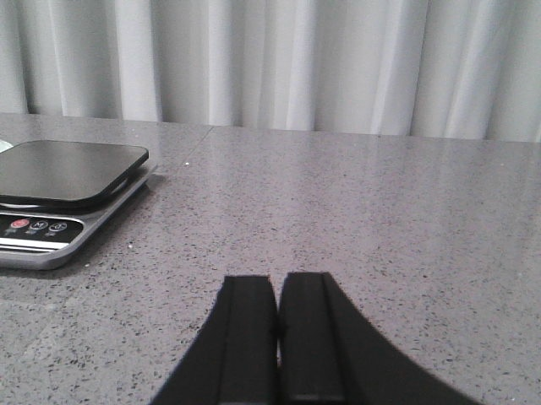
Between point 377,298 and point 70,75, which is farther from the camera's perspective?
point 70,75

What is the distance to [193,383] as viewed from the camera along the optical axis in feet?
0.22

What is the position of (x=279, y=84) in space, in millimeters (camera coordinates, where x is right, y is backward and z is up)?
(19, -690, 179)

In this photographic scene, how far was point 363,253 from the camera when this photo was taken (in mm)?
340

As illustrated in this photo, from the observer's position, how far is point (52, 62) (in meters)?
0.71

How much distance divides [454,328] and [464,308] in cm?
2.6

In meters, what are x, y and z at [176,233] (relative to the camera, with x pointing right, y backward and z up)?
(-0.078, -0.354, -0.035)

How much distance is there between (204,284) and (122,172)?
0.15 m

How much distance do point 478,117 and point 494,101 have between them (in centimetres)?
3.7

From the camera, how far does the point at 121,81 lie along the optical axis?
27.57 inches

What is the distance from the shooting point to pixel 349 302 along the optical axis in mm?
90

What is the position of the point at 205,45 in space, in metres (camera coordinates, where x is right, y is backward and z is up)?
(-0.100, -0.677, 0.239)

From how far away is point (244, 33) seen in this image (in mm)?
663

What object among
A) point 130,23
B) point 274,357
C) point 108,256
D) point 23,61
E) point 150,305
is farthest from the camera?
point 23,61

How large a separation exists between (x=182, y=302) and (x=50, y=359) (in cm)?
7.9

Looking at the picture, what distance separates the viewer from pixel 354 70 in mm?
672

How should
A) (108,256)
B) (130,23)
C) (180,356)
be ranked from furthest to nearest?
(130,23)
(108,256)
(180,356)

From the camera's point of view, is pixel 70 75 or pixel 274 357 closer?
pixel 274 357

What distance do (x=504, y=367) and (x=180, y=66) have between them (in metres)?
0.63

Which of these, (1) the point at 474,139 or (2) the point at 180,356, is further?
(1) the point at 474,139

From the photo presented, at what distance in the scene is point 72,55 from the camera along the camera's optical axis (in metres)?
0.69

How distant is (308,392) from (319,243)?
287 millimetres

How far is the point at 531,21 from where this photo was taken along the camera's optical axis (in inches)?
24.51
